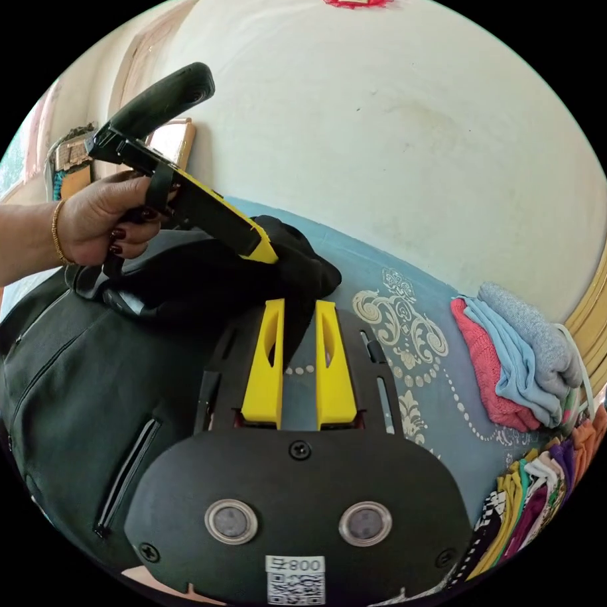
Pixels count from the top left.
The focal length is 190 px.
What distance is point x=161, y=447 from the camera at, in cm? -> 11.8 cm.
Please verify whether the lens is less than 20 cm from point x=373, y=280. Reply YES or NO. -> NO.
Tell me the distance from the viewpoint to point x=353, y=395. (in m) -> 0.065 m.
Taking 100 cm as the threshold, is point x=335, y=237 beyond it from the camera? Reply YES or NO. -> NO.
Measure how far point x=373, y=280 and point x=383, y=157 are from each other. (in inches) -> 16.1 in.
